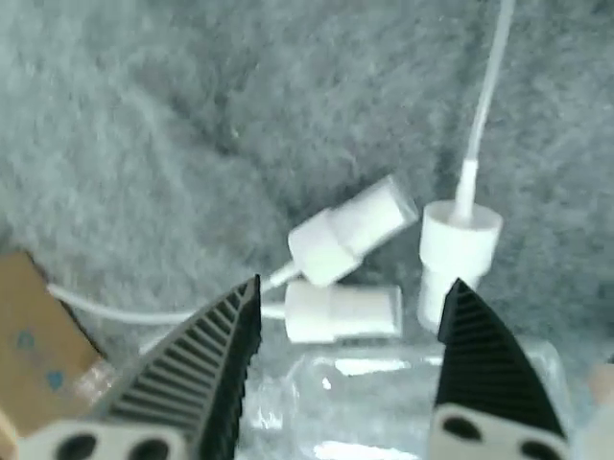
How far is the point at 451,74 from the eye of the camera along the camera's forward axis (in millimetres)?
138

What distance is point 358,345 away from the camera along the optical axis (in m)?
0.178

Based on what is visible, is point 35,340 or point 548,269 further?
point 35,340

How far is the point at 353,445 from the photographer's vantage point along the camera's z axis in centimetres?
19.9

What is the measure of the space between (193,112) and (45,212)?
0.096 m

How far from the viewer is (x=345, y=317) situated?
15.3 cm

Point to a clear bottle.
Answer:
[384,384]

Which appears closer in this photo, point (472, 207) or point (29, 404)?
point (472, 207)

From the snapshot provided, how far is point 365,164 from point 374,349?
0.248ft

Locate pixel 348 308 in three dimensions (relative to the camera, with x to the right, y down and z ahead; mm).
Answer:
(15, 27, 153)

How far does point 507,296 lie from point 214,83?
0.131 meters

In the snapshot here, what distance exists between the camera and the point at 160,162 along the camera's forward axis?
0.576 feet

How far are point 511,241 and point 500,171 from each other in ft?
0.082

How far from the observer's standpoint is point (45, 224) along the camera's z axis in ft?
0.678

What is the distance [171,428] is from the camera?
7.7cm

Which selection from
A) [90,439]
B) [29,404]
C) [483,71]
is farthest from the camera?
[29,404]

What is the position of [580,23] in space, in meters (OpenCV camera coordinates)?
(0.079, -0.060, 0.124)

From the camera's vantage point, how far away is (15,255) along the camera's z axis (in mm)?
215
